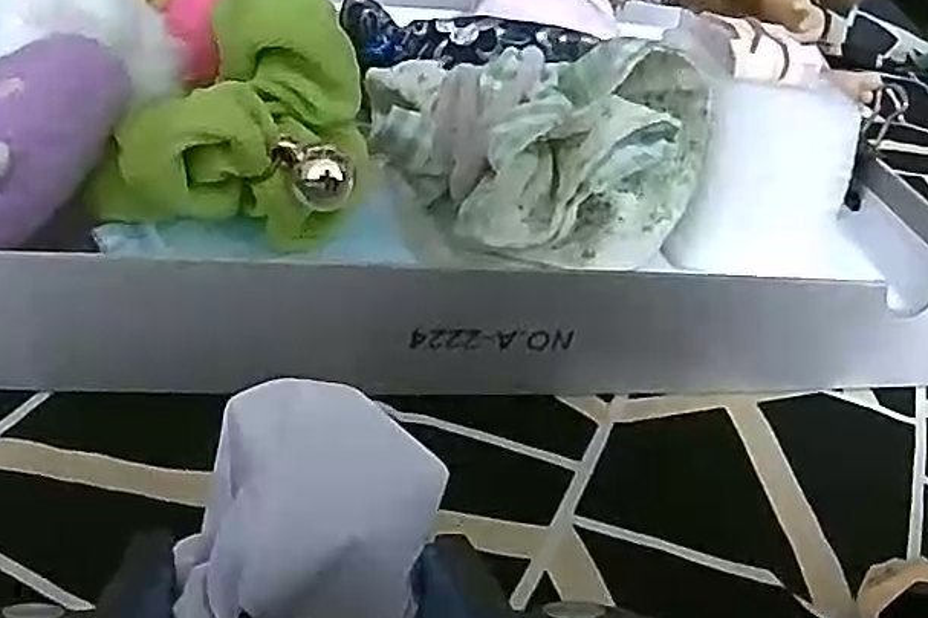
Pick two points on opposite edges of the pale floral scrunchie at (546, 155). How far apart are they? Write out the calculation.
Real span ≈ 8.3 cm
Edges: (400, 175), (707, 144)
Span in pixels = √((707 - 400)² + (175 - 144)²) = 309 px
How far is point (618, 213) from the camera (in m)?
0.286
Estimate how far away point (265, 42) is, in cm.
25.6
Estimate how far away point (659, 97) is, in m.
0.287
